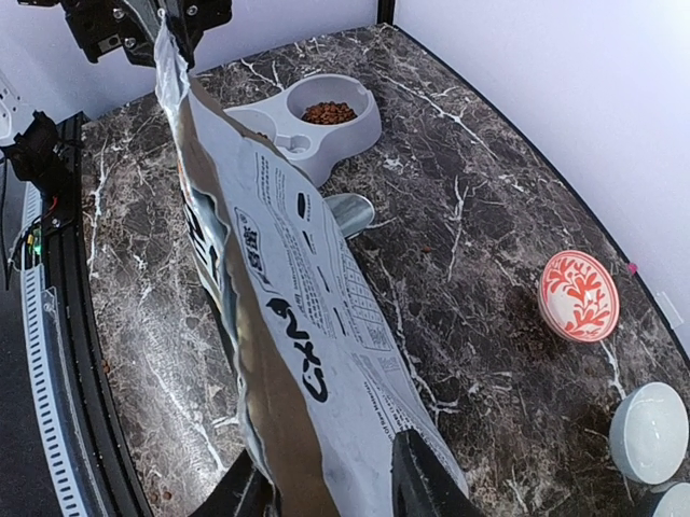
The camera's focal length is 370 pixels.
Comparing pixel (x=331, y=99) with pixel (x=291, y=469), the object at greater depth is pixel (x=331, y=99).
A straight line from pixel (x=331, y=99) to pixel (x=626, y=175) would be 47.9 cm long.
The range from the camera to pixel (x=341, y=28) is 74.1 cm.
